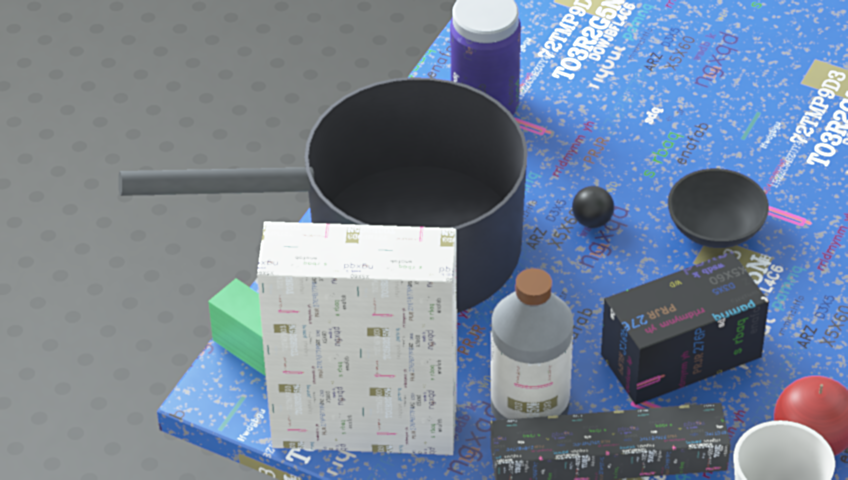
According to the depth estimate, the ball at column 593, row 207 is 2.4 m from the camera.
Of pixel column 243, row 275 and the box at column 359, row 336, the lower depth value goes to the box at column 359, row 336.
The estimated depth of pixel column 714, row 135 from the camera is 2.5 m.
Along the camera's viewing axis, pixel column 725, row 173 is 2.4 m out.
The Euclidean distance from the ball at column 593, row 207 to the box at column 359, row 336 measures 0.4 m.
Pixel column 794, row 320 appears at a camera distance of 2.3 m.
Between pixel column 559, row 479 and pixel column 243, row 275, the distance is 1.1 m.
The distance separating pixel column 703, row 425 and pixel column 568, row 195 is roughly 0.3 m.
